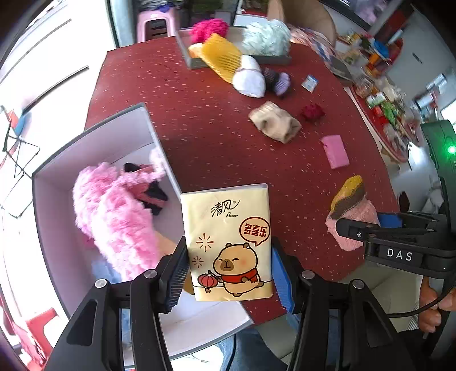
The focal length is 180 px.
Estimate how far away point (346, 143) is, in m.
0.332
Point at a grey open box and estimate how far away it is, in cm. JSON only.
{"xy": [94, 131], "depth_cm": 15.1}
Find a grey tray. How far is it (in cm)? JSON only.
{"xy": [267, 60], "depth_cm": 33.4}
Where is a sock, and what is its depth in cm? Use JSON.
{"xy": [349, 211], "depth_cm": 14.6}
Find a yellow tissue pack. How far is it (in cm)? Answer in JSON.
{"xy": [226, 243], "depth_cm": 9.2}
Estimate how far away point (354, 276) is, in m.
0.253
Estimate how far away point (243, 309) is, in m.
0.132
